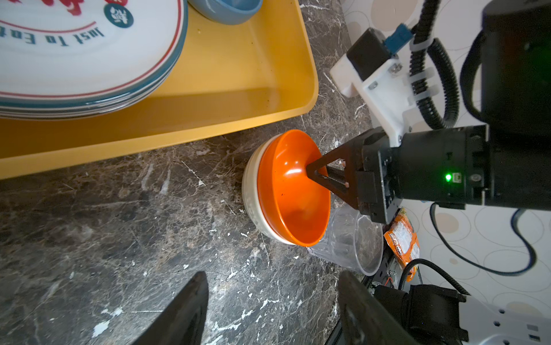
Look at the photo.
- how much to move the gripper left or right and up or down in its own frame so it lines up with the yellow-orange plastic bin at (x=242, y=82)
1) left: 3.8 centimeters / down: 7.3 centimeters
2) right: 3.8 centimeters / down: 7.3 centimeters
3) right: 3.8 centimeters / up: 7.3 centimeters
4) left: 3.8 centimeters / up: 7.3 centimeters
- 4
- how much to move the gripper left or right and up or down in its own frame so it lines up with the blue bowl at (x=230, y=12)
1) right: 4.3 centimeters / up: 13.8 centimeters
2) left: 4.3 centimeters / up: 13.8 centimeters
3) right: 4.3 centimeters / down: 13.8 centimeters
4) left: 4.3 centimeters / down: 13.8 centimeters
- 2
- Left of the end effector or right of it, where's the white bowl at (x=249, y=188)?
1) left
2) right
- 1
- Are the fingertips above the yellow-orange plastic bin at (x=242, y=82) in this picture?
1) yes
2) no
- 2
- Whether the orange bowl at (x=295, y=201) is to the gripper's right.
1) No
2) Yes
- 2
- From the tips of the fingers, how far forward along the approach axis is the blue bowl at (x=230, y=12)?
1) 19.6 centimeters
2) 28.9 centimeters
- 1
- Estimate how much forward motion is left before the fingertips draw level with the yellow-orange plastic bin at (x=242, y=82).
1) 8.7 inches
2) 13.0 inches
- 1
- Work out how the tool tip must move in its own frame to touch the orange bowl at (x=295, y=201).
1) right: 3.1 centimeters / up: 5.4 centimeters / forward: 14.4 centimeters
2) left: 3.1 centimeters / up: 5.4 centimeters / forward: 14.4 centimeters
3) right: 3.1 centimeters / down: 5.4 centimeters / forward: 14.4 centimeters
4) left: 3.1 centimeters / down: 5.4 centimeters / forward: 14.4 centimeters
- 3
